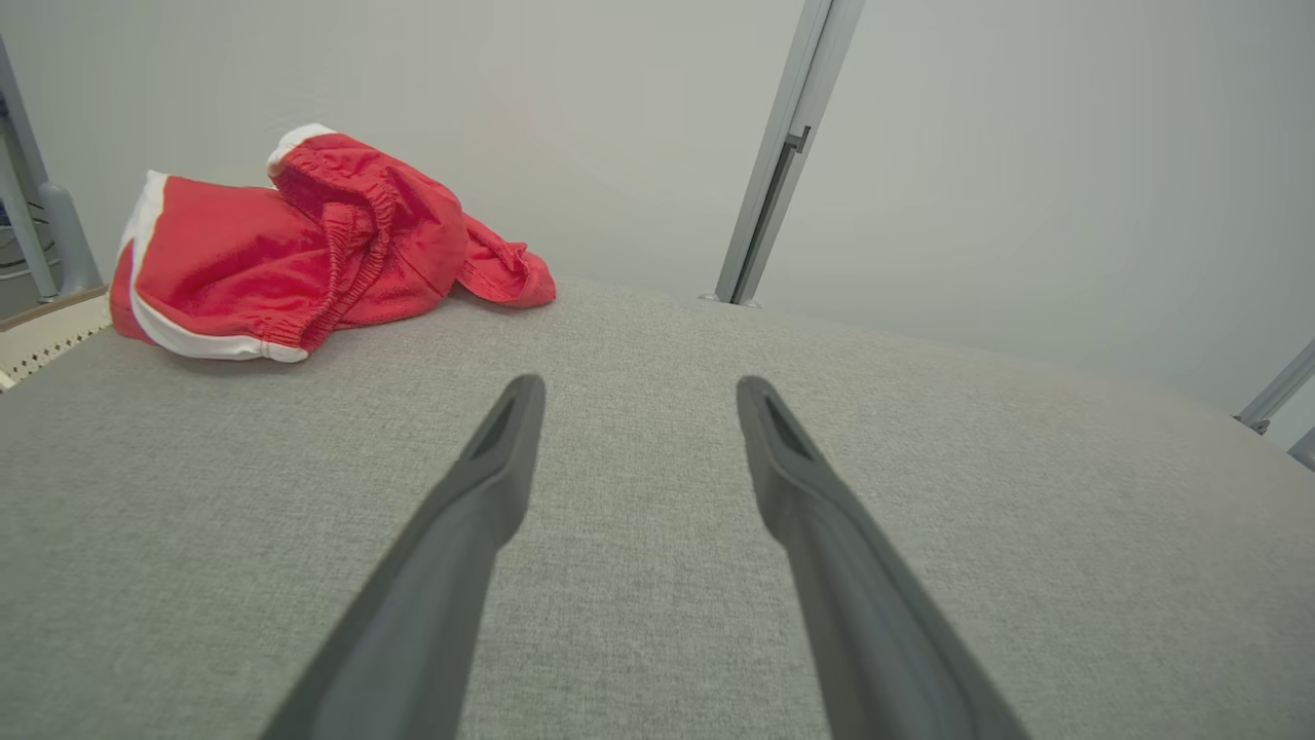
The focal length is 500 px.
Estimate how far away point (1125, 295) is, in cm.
77.6
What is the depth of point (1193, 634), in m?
0.245
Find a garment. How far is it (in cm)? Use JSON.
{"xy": [298, 246], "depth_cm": 30.6}
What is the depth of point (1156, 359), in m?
0.838
